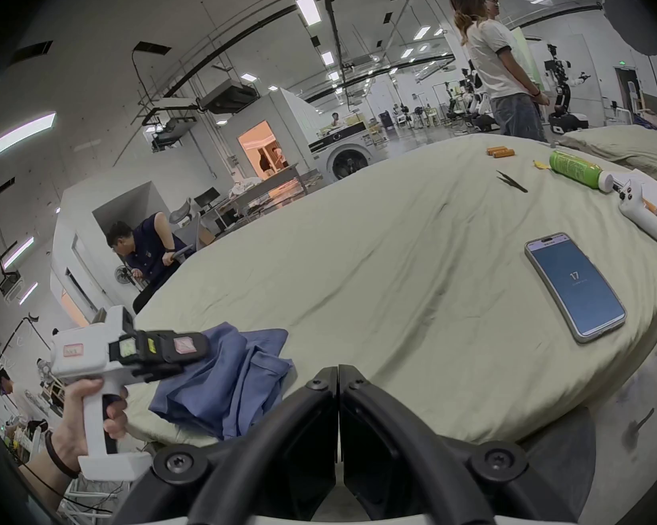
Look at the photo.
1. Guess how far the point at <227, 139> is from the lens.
248.3 inches
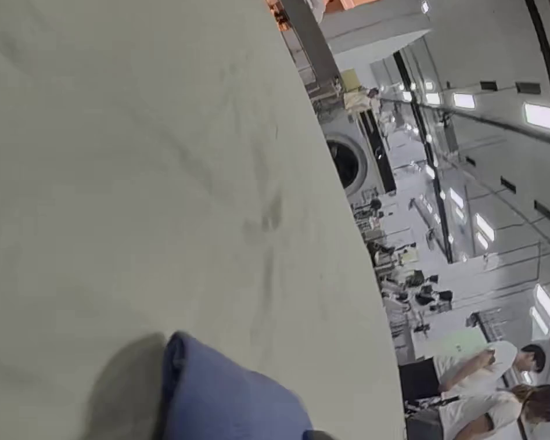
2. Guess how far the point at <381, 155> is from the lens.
82.3 inches
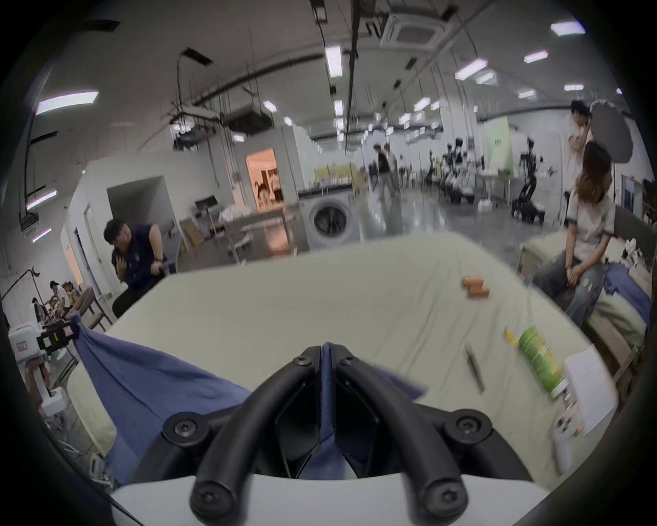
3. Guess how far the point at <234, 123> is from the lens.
174.7 inches
